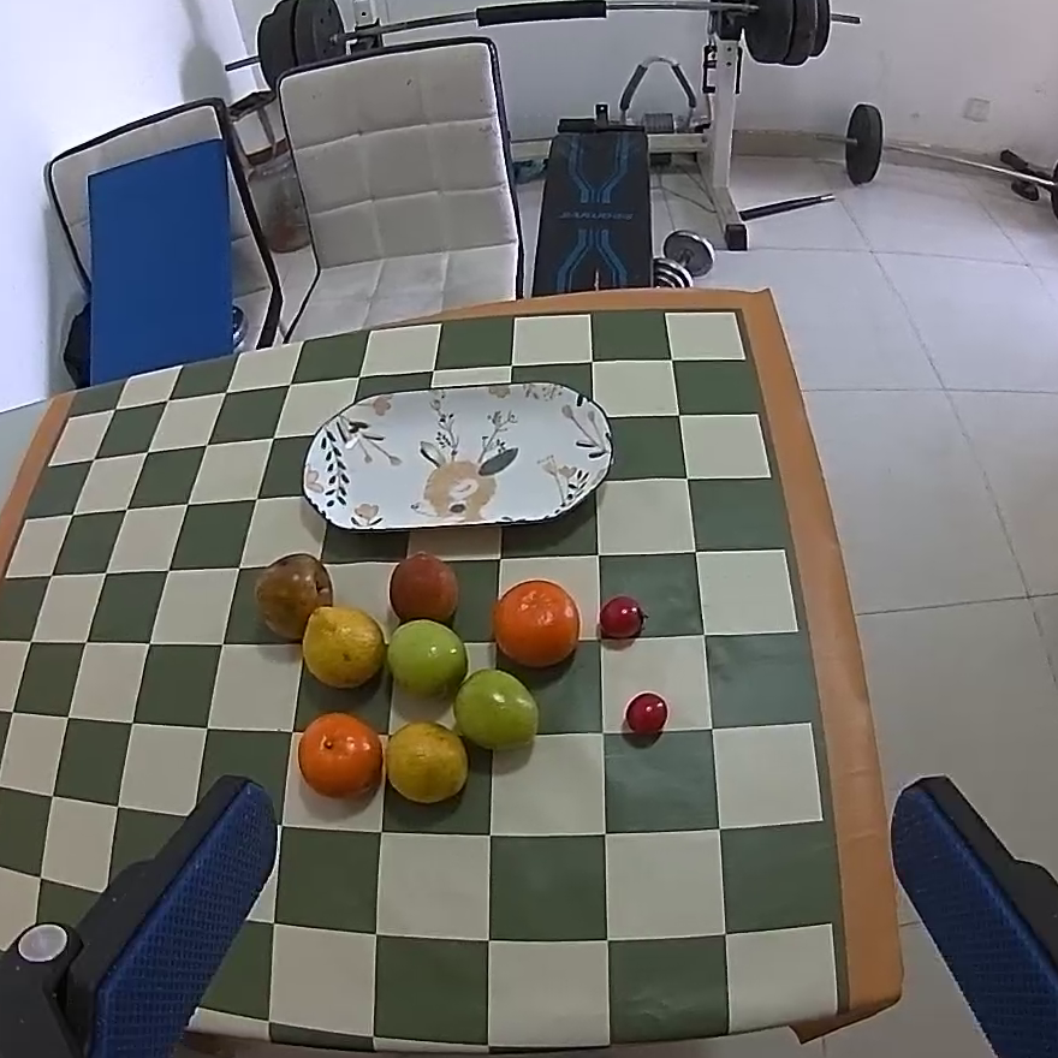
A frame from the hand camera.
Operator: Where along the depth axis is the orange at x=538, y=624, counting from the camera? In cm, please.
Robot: 52.8 cm
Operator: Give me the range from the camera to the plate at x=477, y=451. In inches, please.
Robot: 25.7 in
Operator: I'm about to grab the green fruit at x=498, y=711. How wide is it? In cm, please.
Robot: 5.6 cm
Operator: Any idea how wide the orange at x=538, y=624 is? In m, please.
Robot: 0.063 m
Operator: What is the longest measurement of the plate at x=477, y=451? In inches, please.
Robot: 10.9 in
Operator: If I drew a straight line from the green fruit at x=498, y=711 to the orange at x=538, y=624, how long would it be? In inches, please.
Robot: 2.8 in
